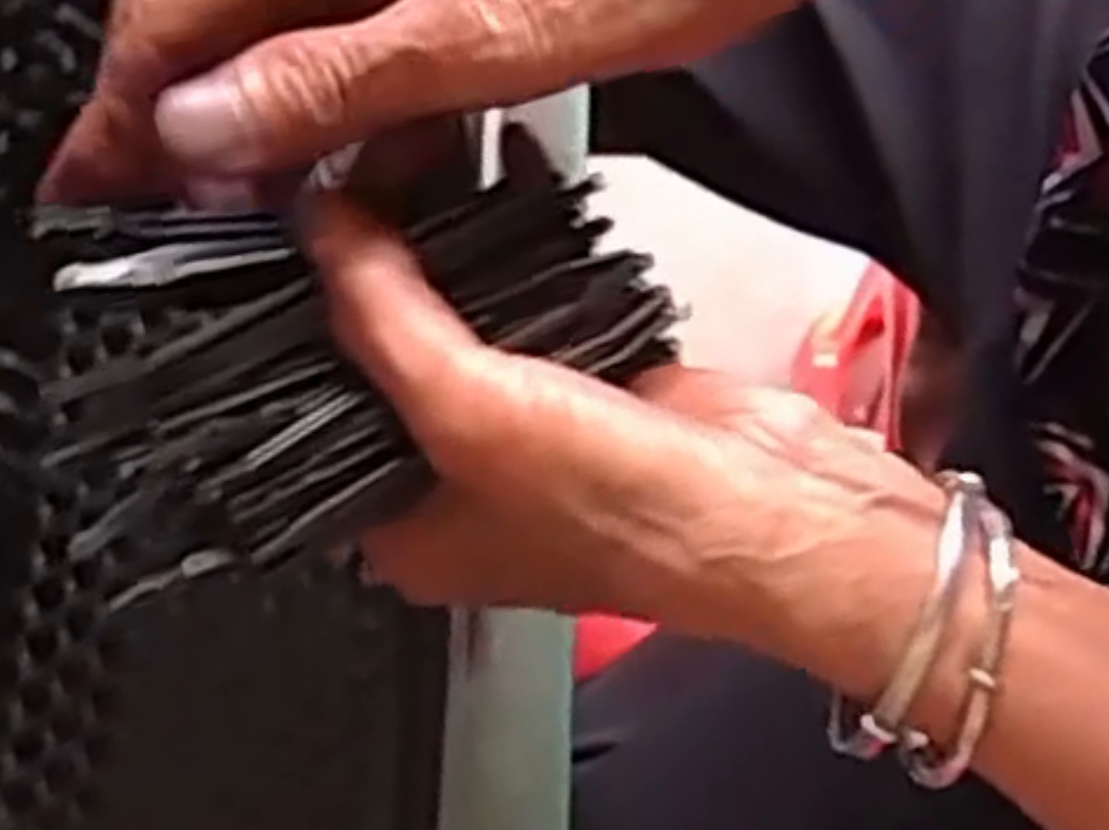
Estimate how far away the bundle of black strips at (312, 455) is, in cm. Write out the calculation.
Edge pixels: (50, 417), (679, 354)
True size ≈ 13.3 cm
Size in the image = √((679 − 50)² + (417 − 354)²) = 632 px
Focal length ≈ 1560 px
Distance = focal length × true size / size in the image = 1560 × 13.3 / 632 = 32.8 cm
